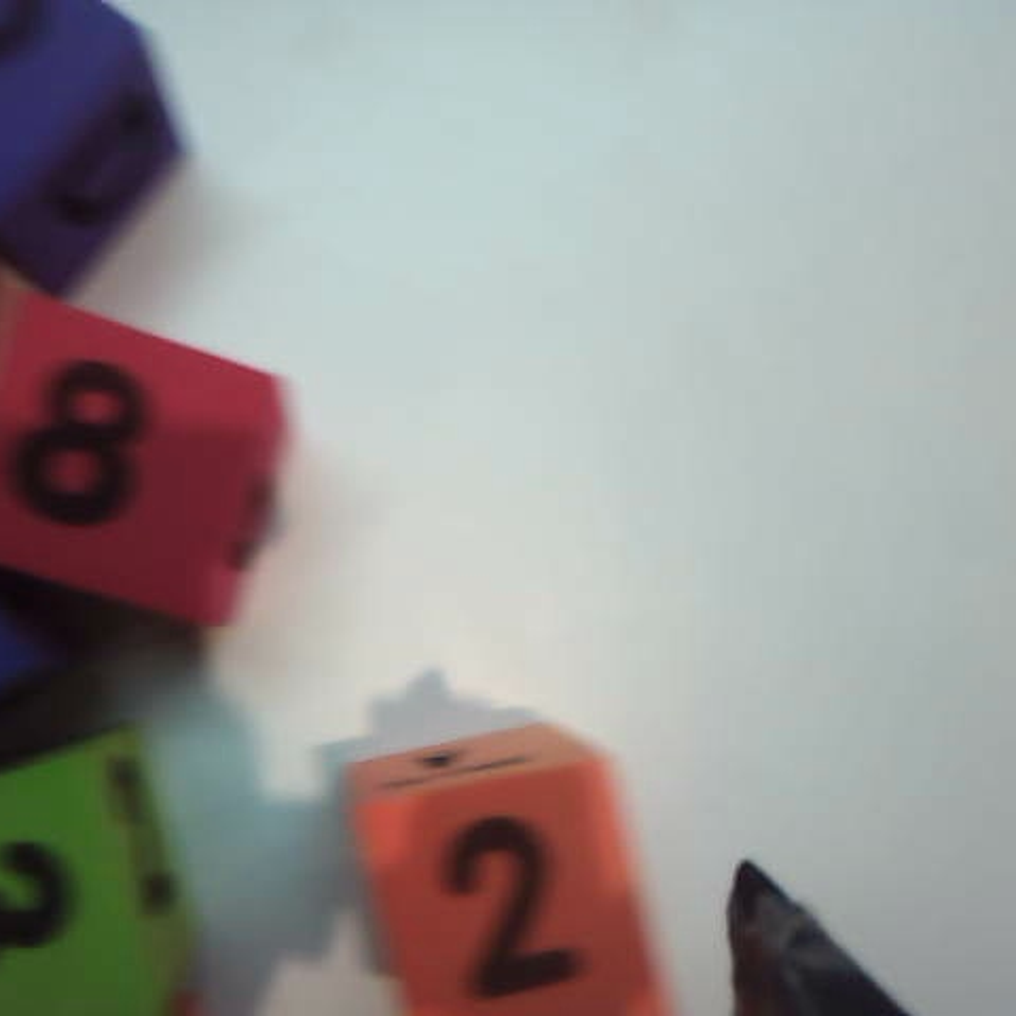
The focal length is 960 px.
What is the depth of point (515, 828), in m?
0.174
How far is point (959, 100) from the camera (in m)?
0.260
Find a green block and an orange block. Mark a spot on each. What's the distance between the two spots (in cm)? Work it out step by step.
Green block: at (58, 837), depth: about 16.7 cm
Orange block: at (492, 837), depth: about 17.3 cm
Difference in the image plane: about 7.5 cm
Depth difference = 17.3 - 16.7 = 0.6 cm
Distance = sqrt(difference in the image plane^2 + depth difference^2) = sqrt(7.5^2 + 0.6^2) = 7.5 cm
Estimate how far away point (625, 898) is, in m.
0.173
